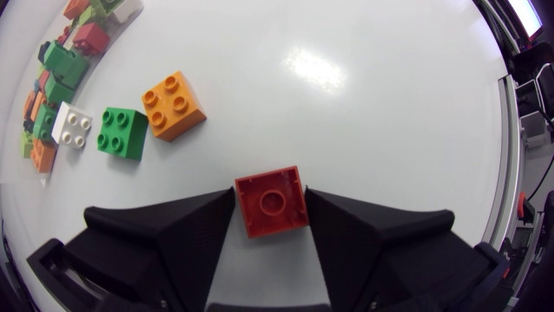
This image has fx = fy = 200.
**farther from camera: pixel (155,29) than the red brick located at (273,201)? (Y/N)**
Y

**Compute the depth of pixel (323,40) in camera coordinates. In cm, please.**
13.4cm

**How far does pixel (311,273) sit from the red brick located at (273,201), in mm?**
64mm

